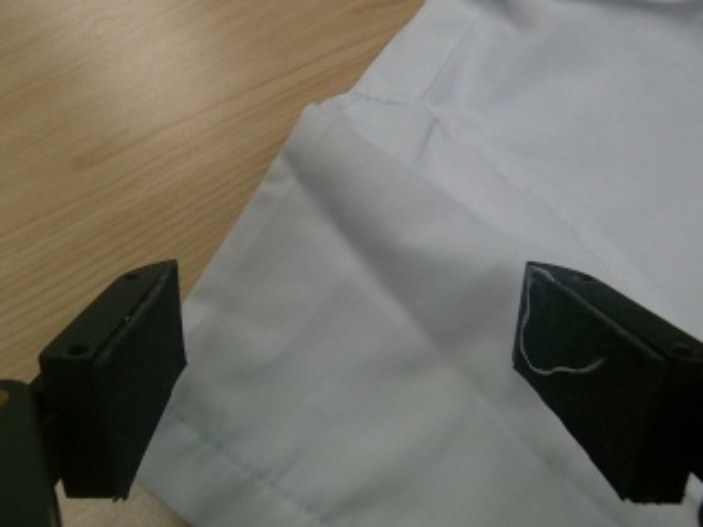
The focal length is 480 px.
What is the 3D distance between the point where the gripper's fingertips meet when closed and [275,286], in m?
0.021

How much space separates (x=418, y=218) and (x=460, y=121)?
4.7 cm

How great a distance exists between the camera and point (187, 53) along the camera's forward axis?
16.8 cm

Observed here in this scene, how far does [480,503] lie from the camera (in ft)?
0.341

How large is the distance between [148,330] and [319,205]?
0.066 metres

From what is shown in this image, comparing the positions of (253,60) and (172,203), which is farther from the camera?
(253,60)

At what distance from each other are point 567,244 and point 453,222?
0.117 ft

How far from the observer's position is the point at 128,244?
0.426ft

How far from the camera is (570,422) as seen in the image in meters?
0.080

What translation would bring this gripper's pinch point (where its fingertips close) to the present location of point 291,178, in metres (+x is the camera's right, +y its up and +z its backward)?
(-0.016, 0.031, -0.019)

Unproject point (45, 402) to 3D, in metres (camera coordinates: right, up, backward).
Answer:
(-0.041, -0.019, -0.060)

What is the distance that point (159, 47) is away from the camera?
0.554ft

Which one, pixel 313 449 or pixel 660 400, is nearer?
pixel 660 400

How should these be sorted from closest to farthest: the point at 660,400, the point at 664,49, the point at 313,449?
the point at 660,400
the point at 313,449
the point at 664,49

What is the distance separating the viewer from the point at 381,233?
124 mm

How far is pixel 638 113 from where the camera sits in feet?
0.509

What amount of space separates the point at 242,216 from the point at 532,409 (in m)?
0.088

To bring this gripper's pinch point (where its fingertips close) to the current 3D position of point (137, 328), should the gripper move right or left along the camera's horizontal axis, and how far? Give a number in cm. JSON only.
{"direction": "left", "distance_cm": 3.1}

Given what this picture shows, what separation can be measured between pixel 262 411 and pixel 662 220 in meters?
0.121

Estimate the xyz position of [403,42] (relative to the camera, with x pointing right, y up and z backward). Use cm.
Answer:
(1.7, 7.6, -16.7)

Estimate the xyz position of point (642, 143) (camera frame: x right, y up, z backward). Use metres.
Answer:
(0.087, 0.036, -0.151)

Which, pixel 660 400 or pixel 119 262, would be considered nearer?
pixel 660 400

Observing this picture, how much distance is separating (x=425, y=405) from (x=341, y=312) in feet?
0.096

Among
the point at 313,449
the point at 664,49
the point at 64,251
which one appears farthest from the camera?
the point at 664,49

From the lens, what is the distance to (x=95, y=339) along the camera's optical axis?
0.205 feet

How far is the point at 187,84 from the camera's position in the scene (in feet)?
0.525

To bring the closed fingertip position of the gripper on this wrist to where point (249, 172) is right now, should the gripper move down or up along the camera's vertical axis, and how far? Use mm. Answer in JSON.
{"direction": "up", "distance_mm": 35}
